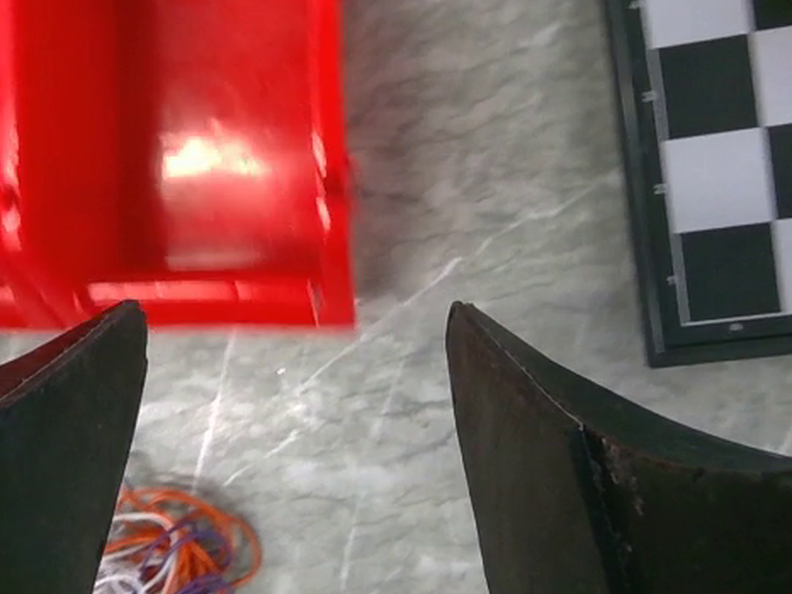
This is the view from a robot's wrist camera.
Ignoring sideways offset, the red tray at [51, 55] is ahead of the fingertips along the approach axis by 12.7 centimeters.
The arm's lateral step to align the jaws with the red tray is 9.5 centimeters to the left.
